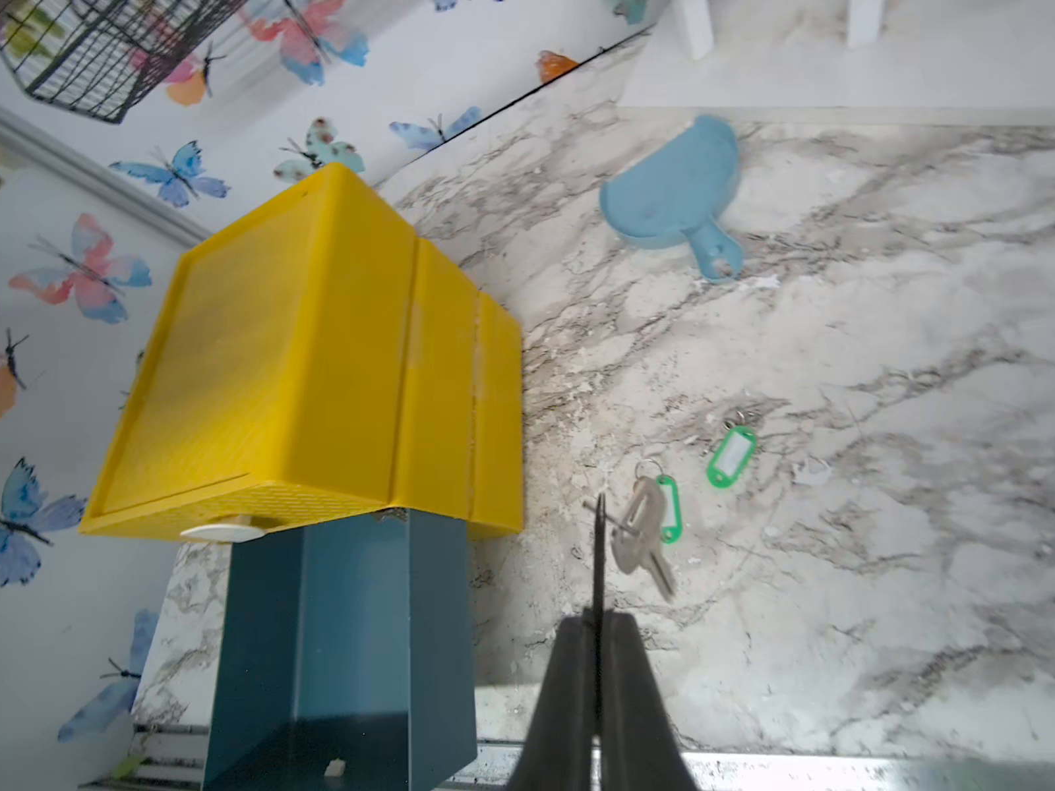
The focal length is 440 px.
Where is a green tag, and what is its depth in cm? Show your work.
Location: (738, 446)
Edge pixels: (714, 486), (749, 428)
Size in the image = √((749 - 714)² + (486 - 428)²) = 68 px
Actual size ≈ 4.9 cm
Depth = focal length × actual size / size in the image = 440 × 4.9 / 68 = 31.7 cm
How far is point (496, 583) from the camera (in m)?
0.390
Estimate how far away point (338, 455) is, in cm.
23.9
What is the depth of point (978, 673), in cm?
24.8
